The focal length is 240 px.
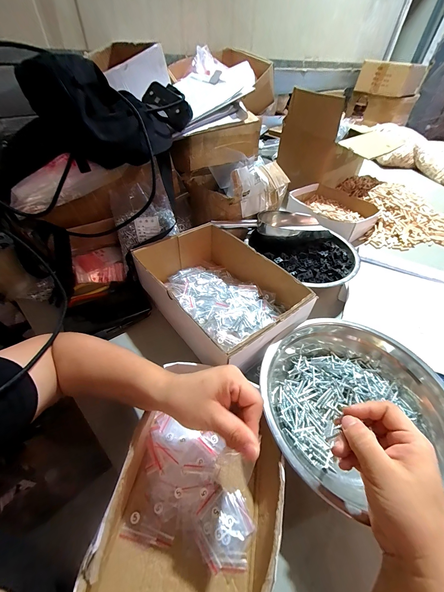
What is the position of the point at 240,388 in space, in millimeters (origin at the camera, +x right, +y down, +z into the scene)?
(18, 91, 236)

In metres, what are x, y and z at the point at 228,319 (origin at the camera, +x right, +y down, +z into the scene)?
(0.011, 0.041, 0.410)

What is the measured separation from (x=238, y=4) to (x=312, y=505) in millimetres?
1165

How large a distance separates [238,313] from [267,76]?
2.175 ft

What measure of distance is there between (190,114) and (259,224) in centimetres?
25.0

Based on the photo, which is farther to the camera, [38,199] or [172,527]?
[38,199]

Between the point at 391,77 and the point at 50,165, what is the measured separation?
1.581m

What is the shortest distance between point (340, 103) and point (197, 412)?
824mm

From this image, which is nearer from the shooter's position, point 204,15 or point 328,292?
point 328,292

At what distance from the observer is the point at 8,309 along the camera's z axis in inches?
19.62

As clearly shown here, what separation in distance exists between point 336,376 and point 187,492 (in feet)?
0.866

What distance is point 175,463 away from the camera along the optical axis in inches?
11.86

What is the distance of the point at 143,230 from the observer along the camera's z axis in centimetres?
46.6

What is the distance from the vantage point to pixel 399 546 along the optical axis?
7.04 inches

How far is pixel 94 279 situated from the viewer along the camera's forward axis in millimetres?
502

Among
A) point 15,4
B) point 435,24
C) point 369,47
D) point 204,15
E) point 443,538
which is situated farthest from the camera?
point 435,24

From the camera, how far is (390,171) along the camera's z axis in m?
1.136

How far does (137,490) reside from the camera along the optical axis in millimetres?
284

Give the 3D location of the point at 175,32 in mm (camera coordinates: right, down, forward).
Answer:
(-123, -691, 627)

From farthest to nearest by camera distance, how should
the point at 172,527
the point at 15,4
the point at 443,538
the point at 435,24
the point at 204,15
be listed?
the point at 435,24, the point at 204,15, the point at 15,4, the point at 172,527, the point at 443,538

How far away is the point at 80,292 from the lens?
0.499 m

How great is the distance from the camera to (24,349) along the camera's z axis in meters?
0.312

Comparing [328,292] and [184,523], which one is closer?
[184,523]
